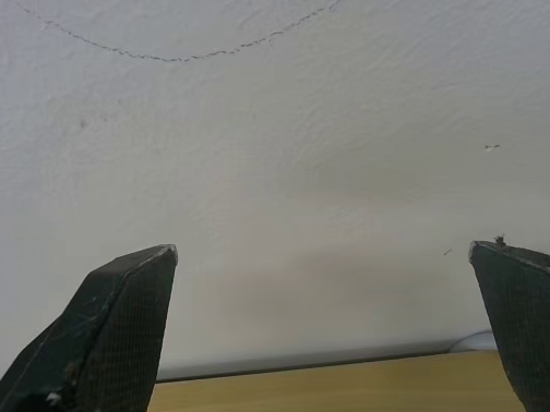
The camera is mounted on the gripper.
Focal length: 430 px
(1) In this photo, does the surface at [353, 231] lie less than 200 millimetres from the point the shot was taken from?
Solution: Yes.
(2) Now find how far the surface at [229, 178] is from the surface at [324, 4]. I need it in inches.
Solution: approx 2.2 inches
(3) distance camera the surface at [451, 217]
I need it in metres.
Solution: About 0.142 metres from the camera.
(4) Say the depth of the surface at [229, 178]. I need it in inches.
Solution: Around 5.2 inches.
